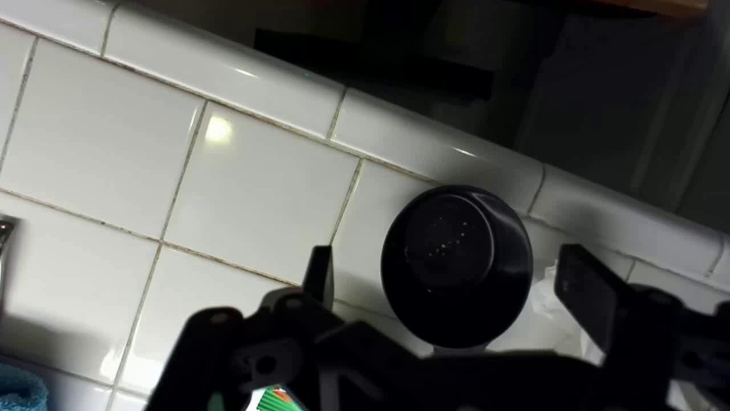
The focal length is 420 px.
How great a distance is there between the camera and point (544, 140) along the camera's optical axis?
107.5cm

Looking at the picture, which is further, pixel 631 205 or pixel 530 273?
pixel 631 205

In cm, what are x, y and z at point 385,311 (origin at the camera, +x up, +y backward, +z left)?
(-7.5, -30.8, -1.3)

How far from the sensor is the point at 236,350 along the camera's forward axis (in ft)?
0.330

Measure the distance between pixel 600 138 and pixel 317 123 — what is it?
2.579 feet

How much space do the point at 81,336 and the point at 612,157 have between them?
884 mm

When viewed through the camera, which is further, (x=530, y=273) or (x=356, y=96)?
(x=356, y=96)

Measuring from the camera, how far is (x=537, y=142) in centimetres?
110.3

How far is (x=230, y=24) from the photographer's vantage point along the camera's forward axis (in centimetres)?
110.3

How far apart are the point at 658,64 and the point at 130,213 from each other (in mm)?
901

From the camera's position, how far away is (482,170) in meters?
0.297

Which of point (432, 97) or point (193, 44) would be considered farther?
point (432, 97)

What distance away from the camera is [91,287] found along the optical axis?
0.292 m

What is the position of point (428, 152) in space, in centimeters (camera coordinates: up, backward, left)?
(4.0, -29.3, -4.2)

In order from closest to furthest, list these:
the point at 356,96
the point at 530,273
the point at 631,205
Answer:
the point at 530,273 → the point at 356,96 → the point at 631,205

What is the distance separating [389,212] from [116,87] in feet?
0.662

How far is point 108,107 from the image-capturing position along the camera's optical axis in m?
0.280

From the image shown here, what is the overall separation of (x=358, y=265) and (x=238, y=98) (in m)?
0.142

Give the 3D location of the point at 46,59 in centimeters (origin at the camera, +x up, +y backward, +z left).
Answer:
(9.7, -27.4, 21.0)

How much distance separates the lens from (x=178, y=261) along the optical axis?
29.4cm

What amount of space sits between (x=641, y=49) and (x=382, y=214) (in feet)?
2.722

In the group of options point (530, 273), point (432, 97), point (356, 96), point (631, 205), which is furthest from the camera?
point (432, 97)

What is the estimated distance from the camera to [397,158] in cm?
29.3
